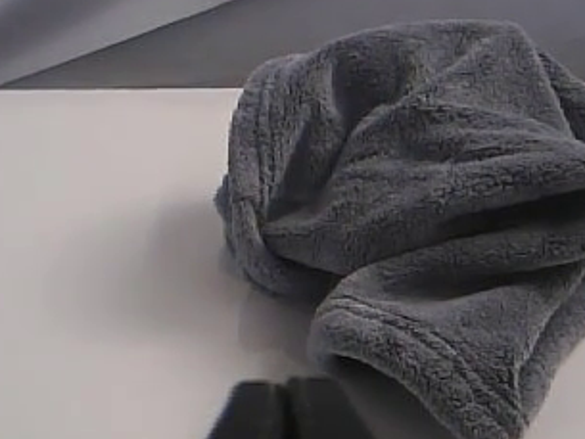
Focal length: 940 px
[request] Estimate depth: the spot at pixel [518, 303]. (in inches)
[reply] 15.1 inches
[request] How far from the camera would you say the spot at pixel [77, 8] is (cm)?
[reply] 109.7 centimetres
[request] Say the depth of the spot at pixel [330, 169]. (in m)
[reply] 0.434 metres
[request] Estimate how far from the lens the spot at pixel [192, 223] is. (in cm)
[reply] 52.9 centimetres
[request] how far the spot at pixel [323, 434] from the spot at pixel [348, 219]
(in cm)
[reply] 30.6 centimetres
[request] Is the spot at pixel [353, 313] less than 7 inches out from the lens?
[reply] no
